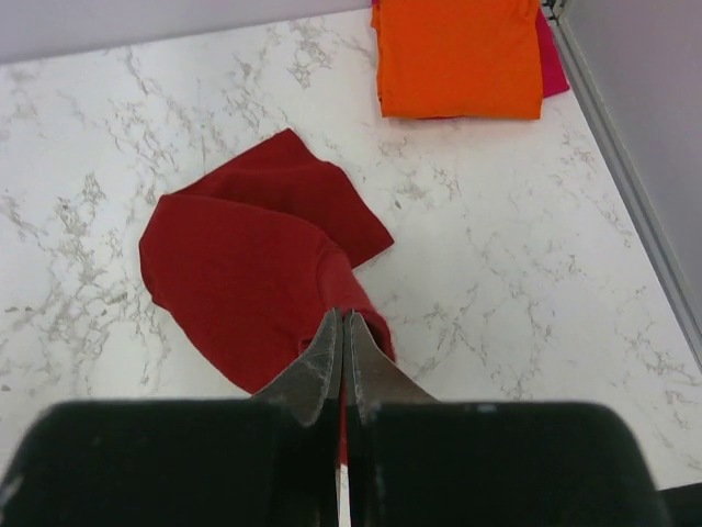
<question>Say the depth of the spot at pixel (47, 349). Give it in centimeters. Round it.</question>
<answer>48</answer>
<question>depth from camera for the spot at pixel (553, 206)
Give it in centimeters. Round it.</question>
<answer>53</answer>
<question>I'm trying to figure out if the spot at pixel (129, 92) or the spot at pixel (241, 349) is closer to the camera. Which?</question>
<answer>spot at pixel (241, 349)</answer>
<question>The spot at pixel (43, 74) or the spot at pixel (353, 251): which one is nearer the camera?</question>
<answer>spot at pixel (353, 251)</answer>
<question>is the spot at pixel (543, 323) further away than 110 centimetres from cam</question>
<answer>no</answer>
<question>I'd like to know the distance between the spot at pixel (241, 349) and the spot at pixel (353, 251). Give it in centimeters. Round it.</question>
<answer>17</answer>
